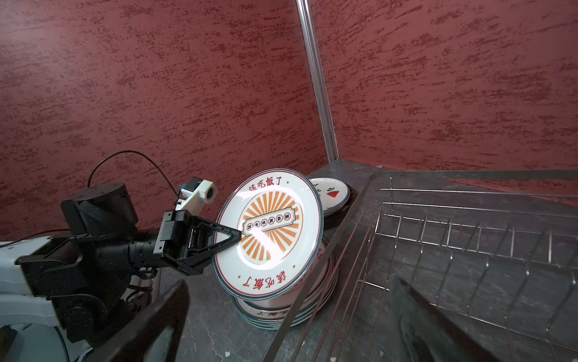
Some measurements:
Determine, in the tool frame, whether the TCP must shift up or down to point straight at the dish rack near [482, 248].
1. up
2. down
2
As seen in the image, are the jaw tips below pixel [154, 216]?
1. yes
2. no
1
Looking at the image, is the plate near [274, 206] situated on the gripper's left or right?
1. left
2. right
1
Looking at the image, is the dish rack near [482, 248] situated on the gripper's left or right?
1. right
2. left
1
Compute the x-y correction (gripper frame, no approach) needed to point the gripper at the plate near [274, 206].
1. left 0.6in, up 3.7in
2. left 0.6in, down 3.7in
2
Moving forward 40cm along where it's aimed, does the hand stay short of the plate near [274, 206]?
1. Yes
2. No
2
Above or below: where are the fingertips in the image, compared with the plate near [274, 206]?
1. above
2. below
2
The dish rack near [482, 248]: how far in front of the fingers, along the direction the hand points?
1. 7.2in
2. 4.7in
1
